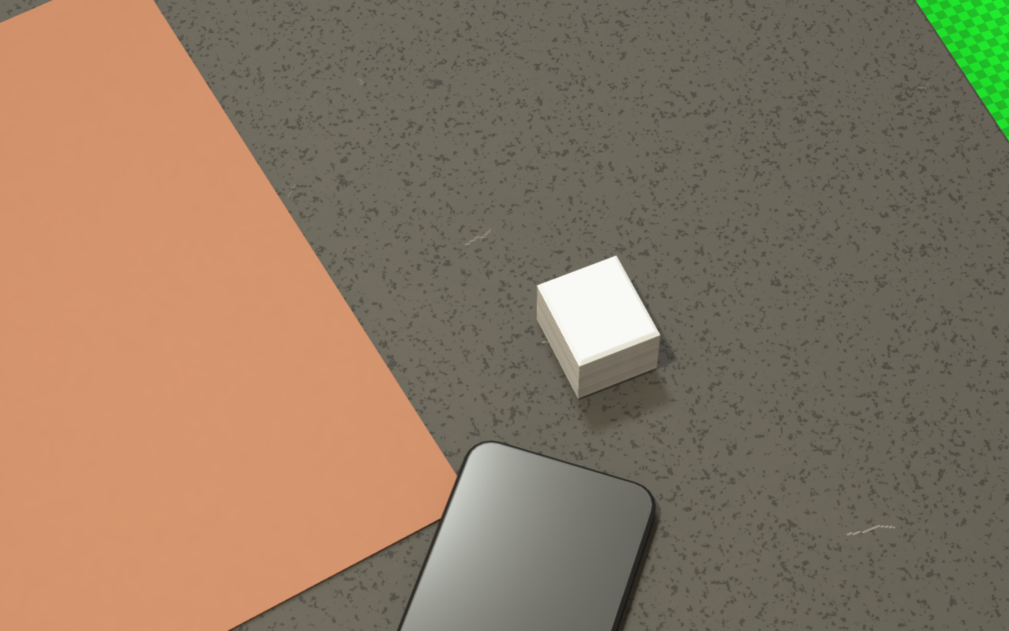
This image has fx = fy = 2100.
Prompt: Let me check the distance from the block at column 597, row 326 to pixel column 489, row 585.
A: 69 mm
B: 147 mm
C: 47 mm
D: 100 mm
Response: D

Prompt: Check whether the distance from the camera to the block at column 597, row 326 is below 430 mm.
A: Yes
B: No
Response: B

Prompt: Can you tell how far pixel column 445, row 241 is from the camera?
A: 1492 mm
B: 792 mm
Response: B

